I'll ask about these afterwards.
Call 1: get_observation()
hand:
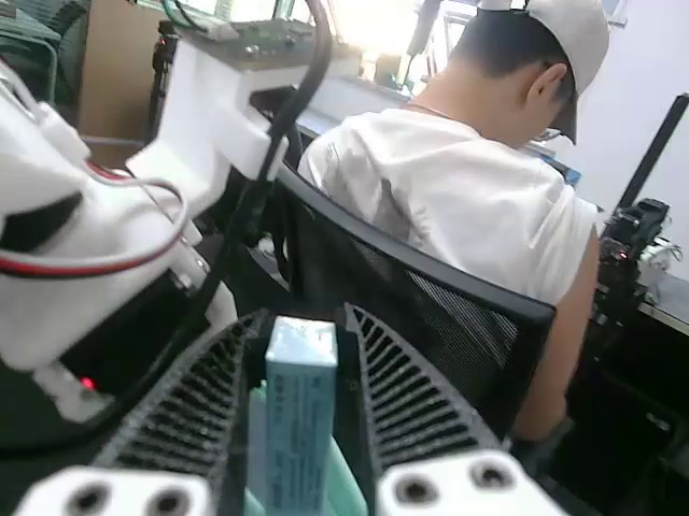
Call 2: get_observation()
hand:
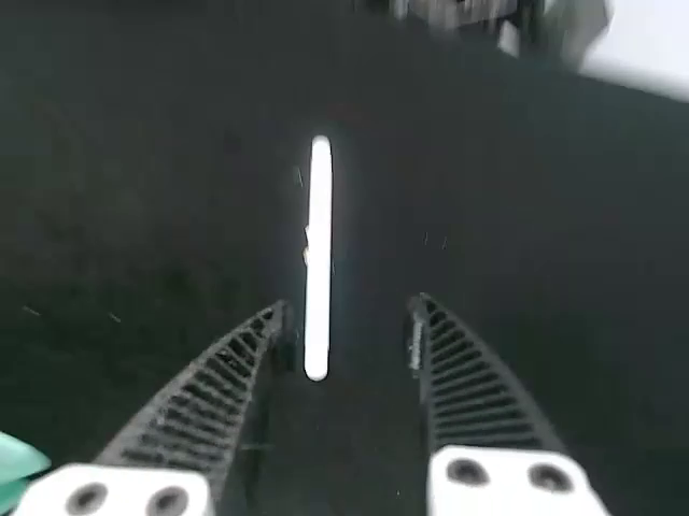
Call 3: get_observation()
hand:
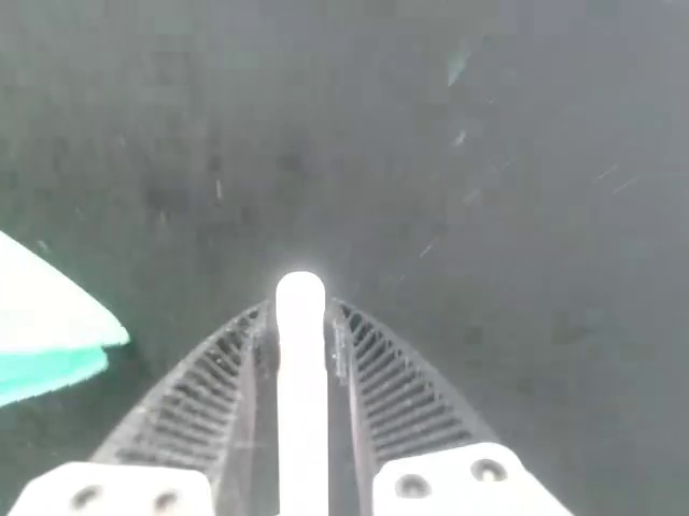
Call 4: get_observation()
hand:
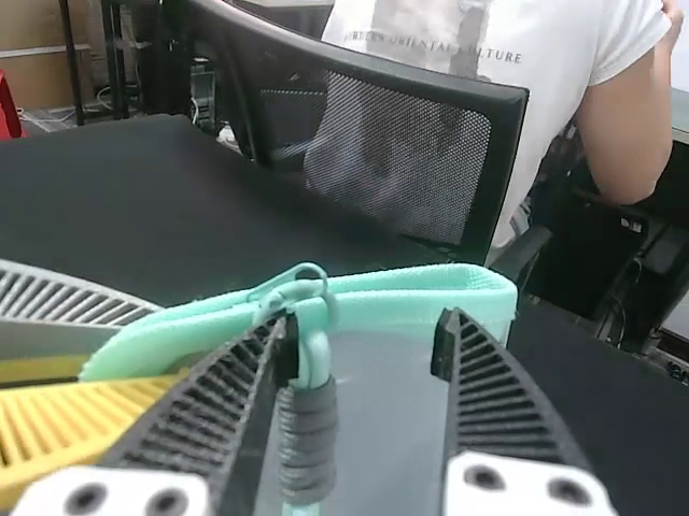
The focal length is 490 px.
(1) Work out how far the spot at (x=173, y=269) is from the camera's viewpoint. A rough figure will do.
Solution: 0.44 meters
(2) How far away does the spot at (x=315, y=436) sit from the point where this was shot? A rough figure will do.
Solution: 0.14 meters
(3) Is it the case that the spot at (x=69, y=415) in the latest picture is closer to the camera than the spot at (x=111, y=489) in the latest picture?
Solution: nope
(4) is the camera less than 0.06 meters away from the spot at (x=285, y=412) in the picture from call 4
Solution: nope
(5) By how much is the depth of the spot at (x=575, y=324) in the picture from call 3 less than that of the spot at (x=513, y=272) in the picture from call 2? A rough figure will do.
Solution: 0.07 meters
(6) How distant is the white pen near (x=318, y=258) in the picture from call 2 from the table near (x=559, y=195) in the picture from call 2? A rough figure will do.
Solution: 0.17 meters
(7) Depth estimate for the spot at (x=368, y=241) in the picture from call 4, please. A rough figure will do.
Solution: 0.52 meters
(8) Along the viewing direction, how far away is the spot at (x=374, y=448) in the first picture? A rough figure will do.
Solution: 0.08 meters
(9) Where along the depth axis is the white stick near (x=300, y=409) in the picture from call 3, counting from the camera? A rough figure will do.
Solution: 0.14 meters
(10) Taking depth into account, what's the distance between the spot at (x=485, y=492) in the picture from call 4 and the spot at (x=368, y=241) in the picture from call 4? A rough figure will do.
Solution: 0.45 meters
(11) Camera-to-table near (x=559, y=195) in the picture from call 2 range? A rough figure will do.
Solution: 0.33 meters
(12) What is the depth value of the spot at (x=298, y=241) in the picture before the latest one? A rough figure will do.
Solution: 0.22 meters
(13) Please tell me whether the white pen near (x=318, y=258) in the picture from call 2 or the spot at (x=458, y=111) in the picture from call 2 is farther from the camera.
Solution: the spot at (x=458, y=111) in the picture from call 2
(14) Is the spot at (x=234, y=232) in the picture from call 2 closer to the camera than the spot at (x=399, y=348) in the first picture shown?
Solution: nope
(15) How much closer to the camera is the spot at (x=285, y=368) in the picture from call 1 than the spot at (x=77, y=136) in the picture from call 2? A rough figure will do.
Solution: 0.18 meters
